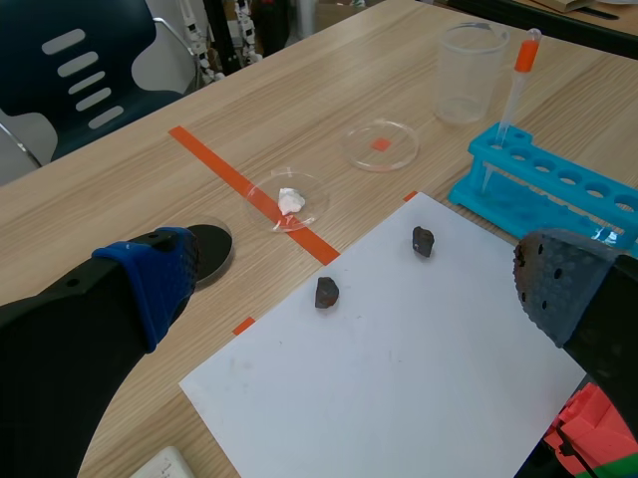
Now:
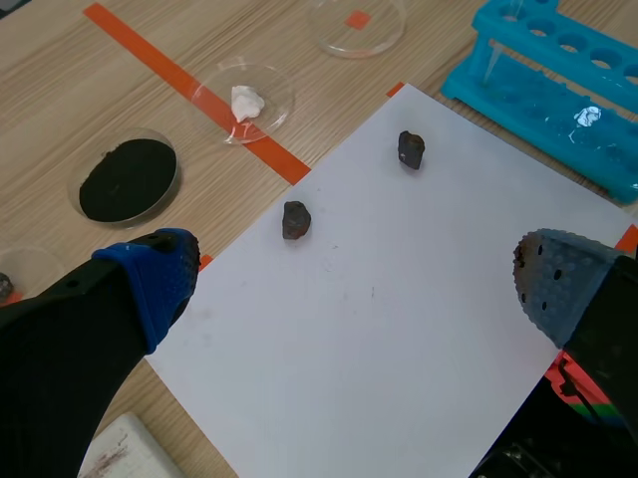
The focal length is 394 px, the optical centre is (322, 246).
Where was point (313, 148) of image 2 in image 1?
[343, 238]
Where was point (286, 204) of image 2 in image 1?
[319, 279]
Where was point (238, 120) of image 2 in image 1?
[283, 214]
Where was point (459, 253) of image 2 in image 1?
[464, 326]
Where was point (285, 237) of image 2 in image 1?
[317, 306]
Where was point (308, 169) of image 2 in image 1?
[338, 254]
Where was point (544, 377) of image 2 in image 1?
[544, 440]
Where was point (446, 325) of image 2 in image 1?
[454, 386]
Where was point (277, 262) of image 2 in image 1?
[309, 326]
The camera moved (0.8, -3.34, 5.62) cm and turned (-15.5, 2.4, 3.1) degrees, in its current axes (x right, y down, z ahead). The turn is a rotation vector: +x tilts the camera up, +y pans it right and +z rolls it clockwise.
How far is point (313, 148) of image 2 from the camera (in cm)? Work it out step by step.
Same point in image 1: (343, 238)
Lens distortion: small
Without the rotation = (343, 238) rotated by (15.5, -2.4, -3.1) degrees = (323, 127)
Shift in y = 127 − 148 = -21 px
Pixels from centre = 127 − 246 = -119 px
Depth = (focal length × move down − pixels from centre × move ahead) / shift = (394 × (-3.34) − (-119) × 5.62) / (-21) = (-1315.96 − (-668.78)) / (-21) = -647.18 / (-21) = 30.8 cm
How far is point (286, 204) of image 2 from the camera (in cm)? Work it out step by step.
Same point in image 1: (319, 279)
Lens distortion: small
Without the rotation = (319, 279) rotated by (15.5, -2.4, -3.1) degrees = (301, 172)
Shift in y = 172 − 204 = -32 px
Pixels from centre = 172 − 246 = -74 px
Depth = (focal length × move down − pixels from centre × move ahead) / shift = (394 × (-3.34) − (-74) × 5.62) / (-32) = (-1315.96 − (-415.88)) / (-32) = -900.08 / (-32) = 28.1 cm
